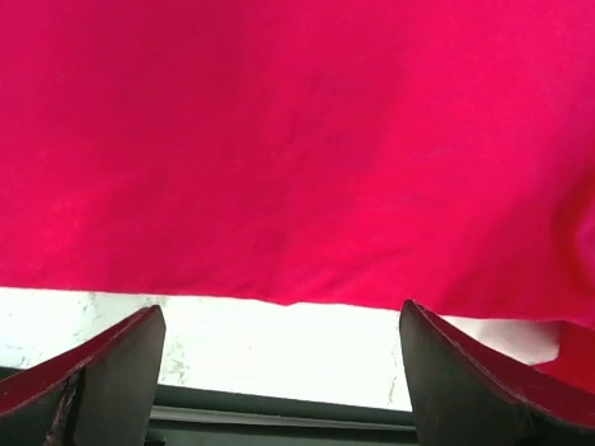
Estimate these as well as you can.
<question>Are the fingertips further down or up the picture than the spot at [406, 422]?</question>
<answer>In the picture, the fingertips appear further up.</answer>
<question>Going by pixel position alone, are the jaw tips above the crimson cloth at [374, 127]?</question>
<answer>No.</answer>
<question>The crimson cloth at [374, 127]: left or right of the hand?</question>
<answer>The crimson cloth at [374, 127] is positioned to the gripper's right.</answer>
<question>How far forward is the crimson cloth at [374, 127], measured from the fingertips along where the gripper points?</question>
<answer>To be level with the crimson cloth at [374, 127], the gripper must still advance 5.7 in.</answer>
